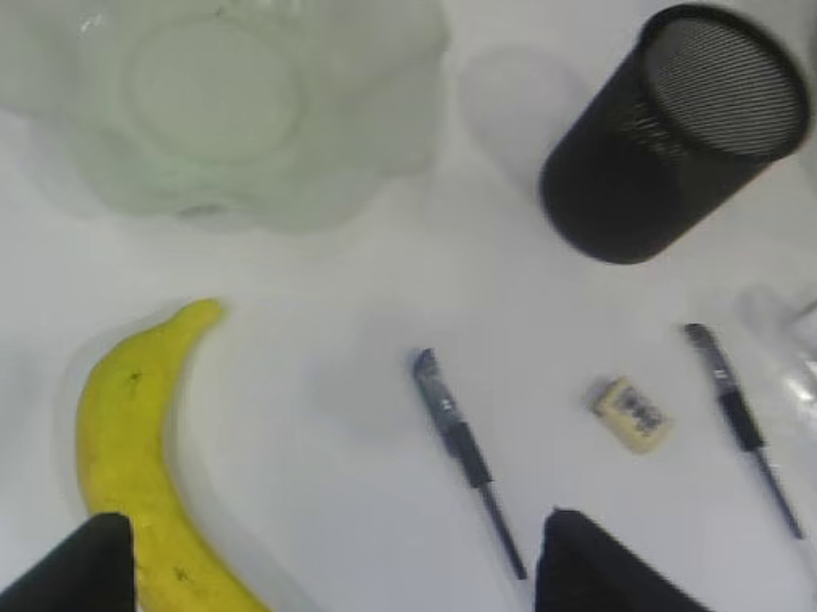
### Locate a banana with one point.
(x=202, y=580)

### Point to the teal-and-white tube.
I can't tell, because I don't see any teal-and-white tube.

### Give the pixel coordinates of the pale green plate.
(x=208, y=105)

